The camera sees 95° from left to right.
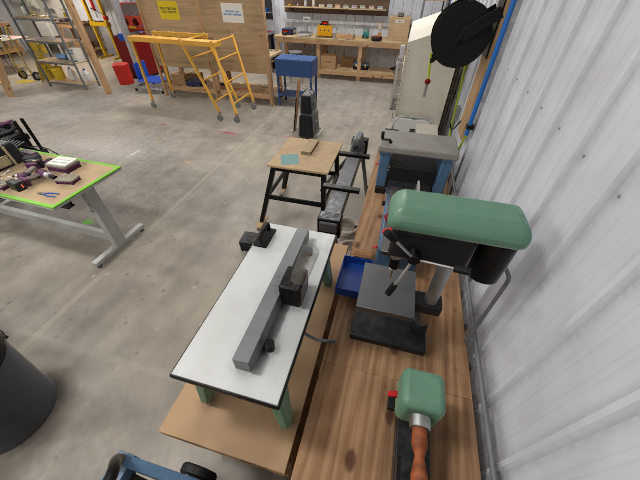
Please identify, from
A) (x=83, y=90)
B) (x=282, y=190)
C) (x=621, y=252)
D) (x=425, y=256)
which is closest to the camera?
(x=621, y=252)

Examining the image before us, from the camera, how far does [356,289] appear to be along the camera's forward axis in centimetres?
166.0

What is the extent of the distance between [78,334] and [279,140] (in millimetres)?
3799

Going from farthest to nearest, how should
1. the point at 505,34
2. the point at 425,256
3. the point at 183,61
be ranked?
1. the point at 183,61
2. the point at 505,34
3. the point at 425,256

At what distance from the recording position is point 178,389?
1995mm

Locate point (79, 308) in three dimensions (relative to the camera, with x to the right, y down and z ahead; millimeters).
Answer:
(-2030, 578, 2463)

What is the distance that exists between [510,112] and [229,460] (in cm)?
251.4

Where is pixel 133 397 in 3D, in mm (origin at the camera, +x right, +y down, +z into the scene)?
(-1250, 1055, 1955)

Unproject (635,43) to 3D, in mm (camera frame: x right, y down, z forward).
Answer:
(846, -527, 782)

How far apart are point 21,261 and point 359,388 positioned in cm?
349.7

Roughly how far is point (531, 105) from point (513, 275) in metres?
0.785

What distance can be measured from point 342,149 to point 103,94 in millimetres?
5958

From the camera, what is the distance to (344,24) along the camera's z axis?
24.922 feet

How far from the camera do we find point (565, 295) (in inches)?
34.32

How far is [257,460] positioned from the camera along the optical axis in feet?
3.633

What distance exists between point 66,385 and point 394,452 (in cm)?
224.4

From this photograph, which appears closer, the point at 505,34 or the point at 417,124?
the point at 505,34

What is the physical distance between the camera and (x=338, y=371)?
4.338 feet

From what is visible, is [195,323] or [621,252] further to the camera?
[195,323]

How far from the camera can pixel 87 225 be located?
296.8cm

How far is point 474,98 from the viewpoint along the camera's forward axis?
2.180m

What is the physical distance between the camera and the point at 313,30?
785.8 cm

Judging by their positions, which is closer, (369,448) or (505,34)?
(369,448)
